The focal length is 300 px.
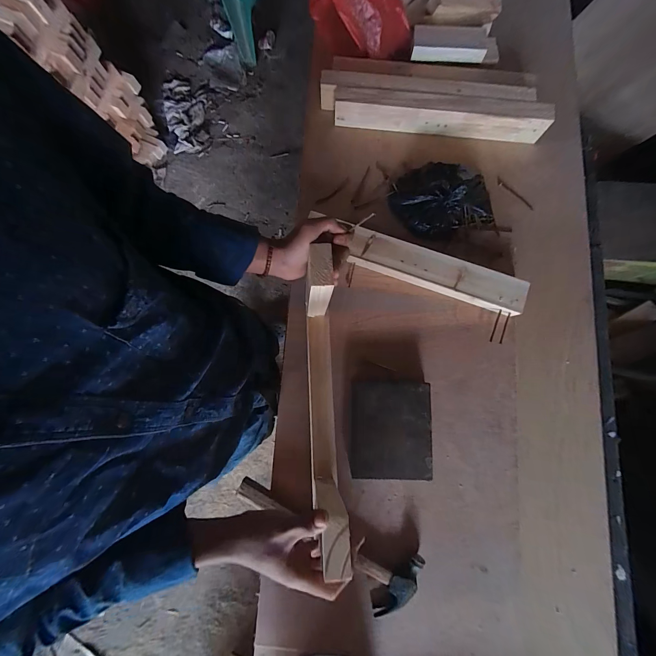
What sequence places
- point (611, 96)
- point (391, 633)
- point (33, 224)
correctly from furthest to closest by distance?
point (611, 96), point (391, 633), point (33, 224)

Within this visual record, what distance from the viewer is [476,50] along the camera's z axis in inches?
23.21

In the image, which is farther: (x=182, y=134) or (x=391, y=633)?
(x=182, y=134)

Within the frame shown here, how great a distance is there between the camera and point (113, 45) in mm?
1393

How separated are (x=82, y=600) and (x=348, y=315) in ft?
1.583

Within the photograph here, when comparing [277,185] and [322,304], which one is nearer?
[322,304]

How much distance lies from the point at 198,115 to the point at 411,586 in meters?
1.885

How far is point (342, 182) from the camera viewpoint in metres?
0.616

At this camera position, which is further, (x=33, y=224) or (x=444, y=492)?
(x=444, y=492)

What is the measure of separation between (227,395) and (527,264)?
2.035 ft

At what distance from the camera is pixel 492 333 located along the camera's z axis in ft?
1.858

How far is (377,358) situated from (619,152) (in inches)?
62.60

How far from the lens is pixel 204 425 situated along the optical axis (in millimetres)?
337

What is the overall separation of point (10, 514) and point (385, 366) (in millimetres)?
486

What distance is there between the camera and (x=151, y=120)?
4.259ft

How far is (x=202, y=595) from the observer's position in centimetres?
116.7

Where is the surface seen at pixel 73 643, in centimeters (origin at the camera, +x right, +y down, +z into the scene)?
(-92.5, 114.5, 111.7)

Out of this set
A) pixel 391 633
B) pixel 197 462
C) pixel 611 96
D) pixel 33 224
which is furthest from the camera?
pixel 611 96

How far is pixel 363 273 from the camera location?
584 mm

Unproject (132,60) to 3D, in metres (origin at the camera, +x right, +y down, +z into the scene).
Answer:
(-0.956, -1.310, 1.422)

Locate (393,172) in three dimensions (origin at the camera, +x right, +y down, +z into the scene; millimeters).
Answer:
(138, -329, 625)

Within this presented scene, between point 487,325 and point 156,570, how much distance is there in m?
0.596

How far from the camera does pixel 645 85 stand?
1214 mm
